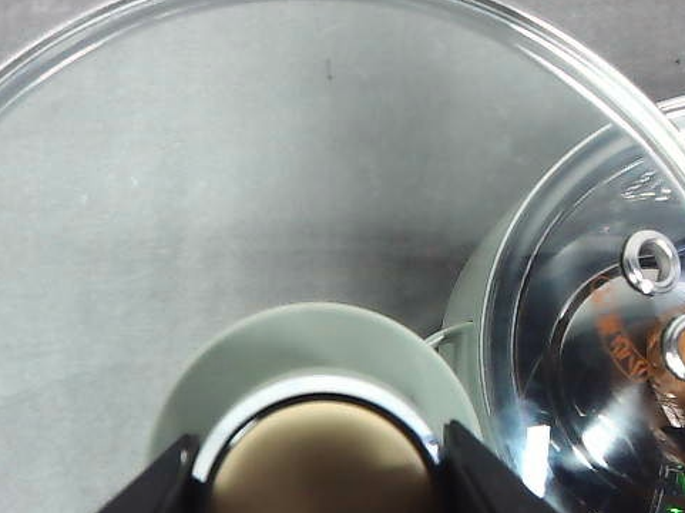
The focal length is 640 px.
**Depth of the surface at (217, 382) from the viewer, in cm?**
10.7 cm.

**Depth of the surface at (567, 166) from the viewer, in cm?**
28.5 cm.

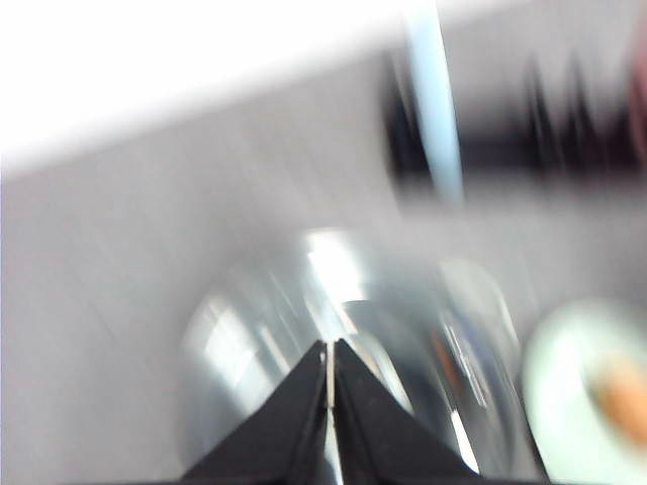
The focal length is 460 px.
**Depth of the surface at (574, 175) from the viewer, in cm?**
60.4 cm.

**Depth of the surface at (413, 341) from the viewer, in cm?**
48.1 cm.

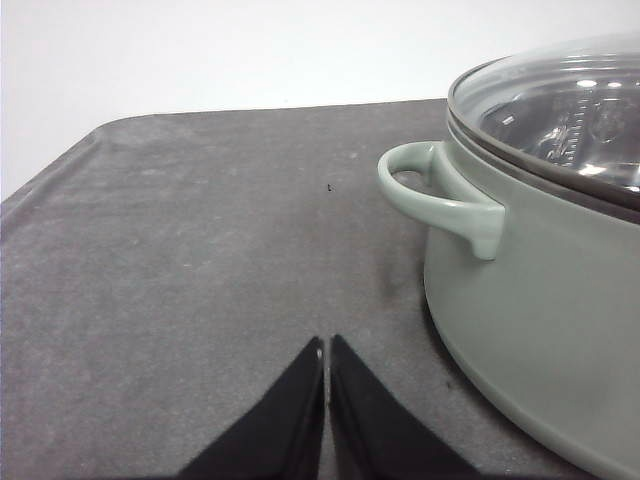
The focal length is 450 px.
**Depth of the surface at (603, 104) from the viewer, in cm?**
30.3 cm.

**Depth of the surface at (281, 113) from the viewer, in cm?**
72.1 cm.

